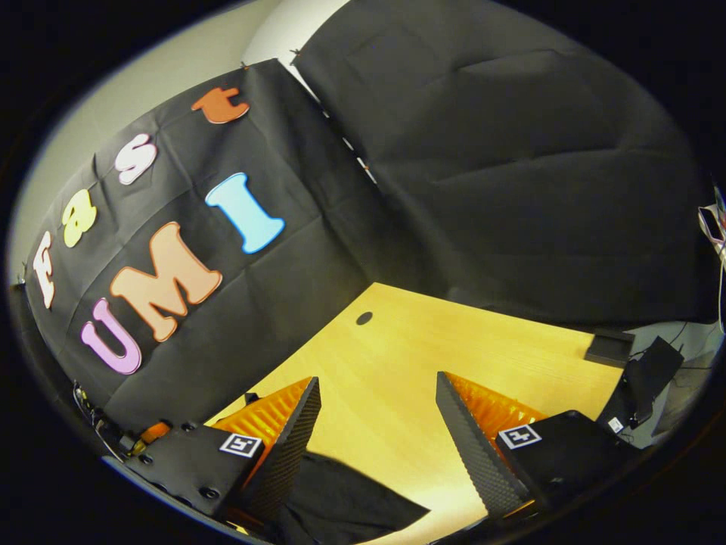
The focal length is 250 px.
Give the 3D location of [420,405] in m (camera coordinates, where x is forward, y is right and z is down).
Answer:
(0.322, 0.088, 0.226)

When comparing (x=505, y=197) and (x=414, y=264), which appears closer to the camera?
(x=505, y=197)

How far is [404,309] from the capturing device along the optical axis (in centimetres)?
60.4

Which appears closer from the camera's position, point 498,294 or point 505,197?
point 505,197

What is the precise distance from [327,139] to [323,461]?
1074 mm

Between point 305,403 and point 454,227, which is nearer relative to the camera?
point 305,403

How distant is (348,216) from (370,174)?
0.25 meters

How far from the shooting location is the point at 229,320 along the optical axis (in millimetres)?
713

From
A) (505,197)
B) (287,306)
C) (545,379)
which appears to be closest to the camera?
(545,379)

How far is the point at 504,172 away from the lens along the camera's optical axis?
56.6cm

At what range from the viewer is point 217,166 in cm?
67.9

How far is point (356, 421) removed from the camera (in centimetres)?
35.1

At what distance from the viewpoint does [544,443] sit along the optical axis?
4.6 centimetres

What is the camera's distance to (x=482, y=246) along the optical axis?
0.82m

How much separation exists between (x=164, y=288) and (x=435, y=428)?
85.0 centimetres

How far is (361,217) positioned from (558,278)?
2.378ft

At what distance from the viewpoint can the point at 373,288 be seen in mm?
829

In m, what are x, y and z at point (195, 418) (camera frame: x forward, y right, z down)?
(0.628, -0.657, 0.611)

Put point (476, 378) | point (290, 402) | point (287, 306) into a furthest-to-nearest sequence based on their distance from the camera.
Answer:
point (287, 306)
point (476, 378)
point (290, 402)

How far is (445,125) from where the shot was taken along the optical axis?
0.58 metres

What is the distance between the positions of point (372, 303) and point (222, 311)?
483 millimetres

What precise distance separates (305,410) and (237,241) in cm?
75.6

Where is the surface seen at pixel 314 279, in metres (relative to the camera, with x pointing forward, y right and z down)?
(0.815, -0.160, 0.024)
